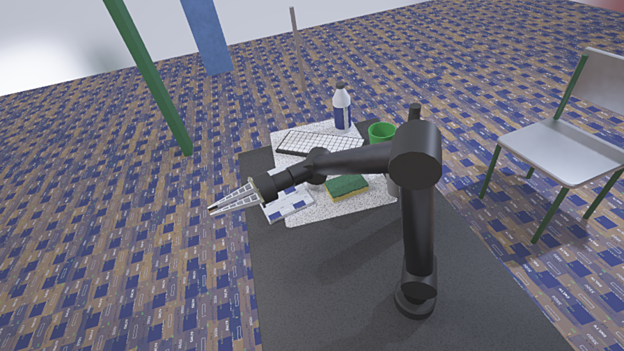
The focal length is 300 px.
I'm trying to figure out if the sponge at x=345, y=186 or the bottle at x=342, y=109 is closer to the camera. Which?
sponge
Estimate, in the real 3D scene, the distance from the bottle at x=342, y=109 to point x=333, y=305. Report lengths in centimetres. Leave out the unit.
65
What's the camera depth reading for the keyboard at x=310, y=139? Report lengths in centimetres. Leave out the unit.
109
Which is closest to the camera between point x=317, y=133 and point x=333, y=305?
point x=333, y=305
Compute the depth of point x=407, y=235 in camera coordinates. Report lengths in centimetres. Leave out the unit.
47
Camera distance of point x=166, y=272? Report lengths in centimetres. Leave out the unit.
184
